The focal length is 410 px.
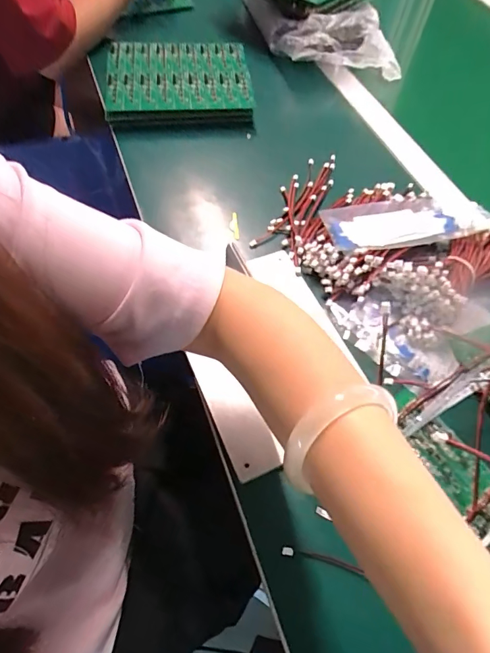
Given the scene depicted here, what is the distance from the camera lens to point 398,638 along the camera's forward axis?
27.5 centimetres

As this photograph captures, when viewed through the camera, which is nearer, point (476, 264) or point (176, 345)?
point (176, 345)

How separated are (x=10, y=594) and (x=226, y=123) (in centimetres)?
53.9

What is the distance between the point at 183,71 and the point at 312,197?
270 millimetres

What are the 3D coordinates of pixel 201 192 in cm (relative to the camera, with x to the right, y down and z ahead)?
(-5.7, -17.4, 52.7)

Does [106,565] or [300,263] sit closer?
[106,565]

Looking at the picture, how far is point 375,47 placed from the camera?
608 mm

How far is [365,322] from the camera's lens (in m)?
0.398

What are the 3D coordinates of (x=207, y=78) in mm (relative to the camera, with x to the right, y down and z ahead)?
(-51, -342, 559)

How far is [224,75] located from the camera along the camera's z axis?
0.567 m

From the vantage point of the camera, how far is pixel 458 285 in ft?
1.192

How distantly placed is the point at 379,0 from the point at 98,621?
3.147 feet

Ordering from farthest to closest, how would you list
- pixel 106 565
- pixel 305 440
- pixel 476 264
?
pixel 476 264
pixel 106 565
pixel 305 440

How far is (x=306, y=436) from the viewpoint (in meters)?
0.183

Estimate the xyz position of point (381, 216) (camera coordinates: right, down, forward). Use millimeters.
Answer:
(150, -121, 447)

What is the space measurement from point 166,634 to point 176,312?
0.342 m

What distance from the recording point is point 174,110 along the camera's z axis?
0.528 metres

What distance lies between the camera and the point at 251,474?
12.68 inches

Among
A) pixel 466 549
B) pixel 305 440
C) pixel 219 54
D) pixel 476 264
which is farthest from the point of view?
pixel 219 54

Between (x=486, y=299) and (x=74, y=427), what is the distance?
0.395 metres

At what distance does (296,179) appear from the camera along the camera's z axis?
0.502 meters

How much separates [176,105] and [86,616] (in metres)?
0.564

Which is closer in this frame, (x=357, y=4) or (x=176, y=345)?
(x=176, y=345)
